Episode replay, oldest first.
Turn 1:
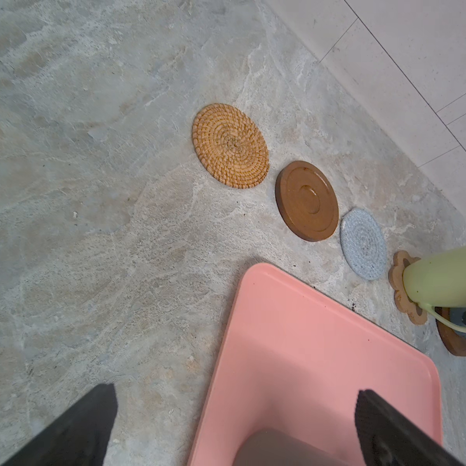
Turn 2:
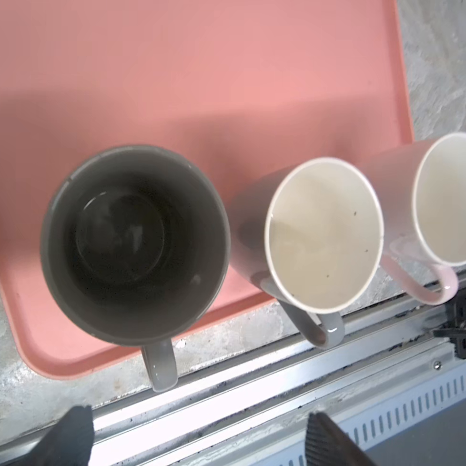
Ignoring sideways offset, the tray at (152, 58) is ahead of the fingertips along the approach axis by 22 centimeters.
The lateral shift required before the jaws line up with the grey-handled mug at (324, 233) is 9 centimeters to the right.
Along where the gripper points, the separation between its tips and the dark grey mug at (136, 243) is 16 centimeters.
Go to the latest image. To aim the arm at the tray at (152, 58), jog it 3 centimeters to the left and 9 centimeters up.
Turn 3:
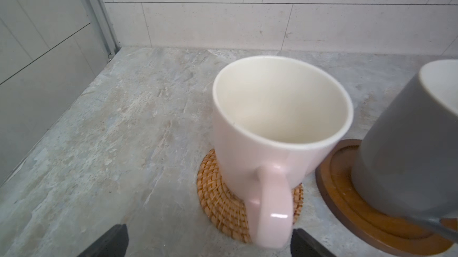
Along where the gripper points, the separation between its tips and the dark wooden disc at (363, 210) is 5 centimeters.
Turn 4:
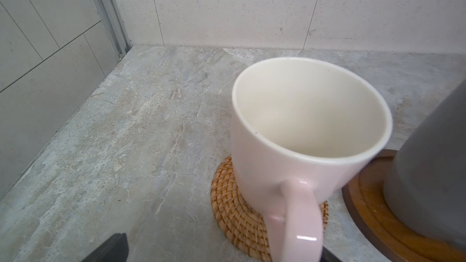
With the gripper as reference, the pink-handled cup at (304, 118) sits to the right.
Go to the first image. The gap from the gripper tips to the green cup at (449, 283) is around 43 centimeters.
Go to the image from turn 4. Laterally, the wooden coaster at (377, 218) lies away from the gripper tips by 14 centimeters to the right.
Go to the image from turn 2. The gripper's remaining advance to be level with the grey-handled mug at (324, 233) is 15 centimeters.
